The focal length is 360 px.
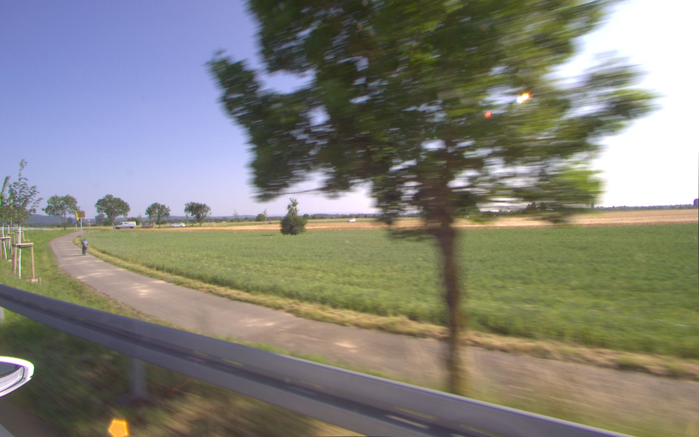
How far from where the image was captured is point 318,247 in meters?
33.4

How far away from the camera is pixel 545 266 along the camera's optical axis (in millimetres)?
18668

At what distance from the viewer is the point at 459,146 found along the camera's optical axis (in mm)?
5225

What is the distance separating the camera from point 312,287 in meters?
14.9

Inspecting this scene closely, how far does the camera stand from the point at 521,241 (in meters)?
35.8

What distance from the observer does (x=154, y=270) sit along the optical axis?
73.6 feet

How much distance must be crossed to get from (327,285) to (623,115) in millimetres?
12919

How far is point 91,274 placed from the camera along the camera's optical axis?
2190 cm

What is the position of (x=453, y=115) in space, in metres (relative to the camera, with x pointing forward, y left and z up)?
(2.90, -0.84, 0.85)

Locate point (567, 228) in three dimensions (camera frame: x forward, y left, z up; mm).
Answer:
(3872, -2359, -39)

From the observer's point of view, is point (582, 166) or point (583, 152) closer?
point (583, 152)

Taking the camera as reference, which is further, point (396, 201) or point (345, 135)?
point (396, 201)

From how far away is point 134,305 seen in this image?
13.8 meters

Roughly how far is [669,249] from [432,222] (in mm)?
30932

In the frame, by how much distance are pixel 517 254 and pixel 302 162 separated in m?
23.4

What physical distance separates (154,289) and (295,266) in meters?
7.52

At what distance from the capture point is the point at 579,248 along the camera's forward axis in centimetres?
2906

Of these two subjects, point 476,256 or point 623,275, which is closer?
point 623,275

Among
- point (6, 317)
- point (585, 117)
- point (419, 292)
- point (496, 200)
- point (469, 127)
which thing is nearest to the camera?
point (469, 127)

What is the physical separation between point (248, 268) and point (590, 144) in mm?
20477

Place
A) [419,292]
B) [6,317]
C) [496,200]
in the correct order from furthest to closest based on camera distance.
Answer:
[419,292], [6,317], [496,200]

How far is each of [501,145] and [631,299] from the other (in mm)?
12174

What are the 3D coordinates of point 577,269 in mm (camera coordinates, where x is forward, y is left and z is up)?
(17580, -11214, -2080)
